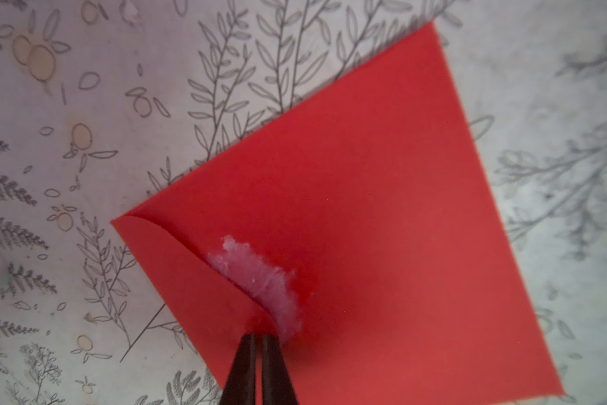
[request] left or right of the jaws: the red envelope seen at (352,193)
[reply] right
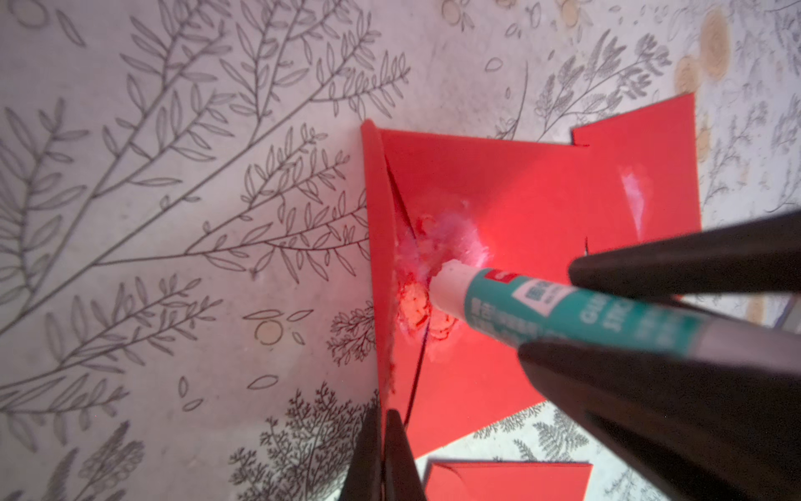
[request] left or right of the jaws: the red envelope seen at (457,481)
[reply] right
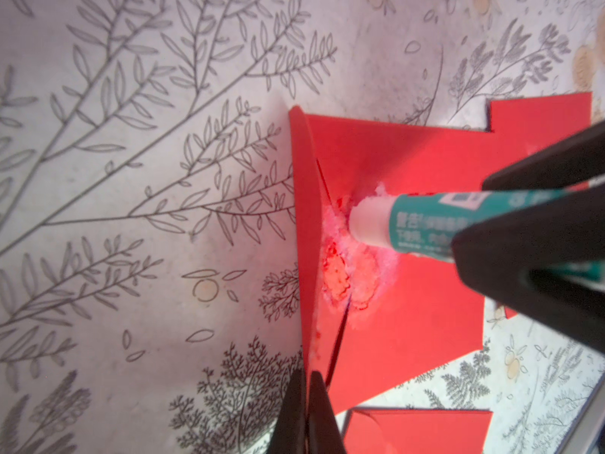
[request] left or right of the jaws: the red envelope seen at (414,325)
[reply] right
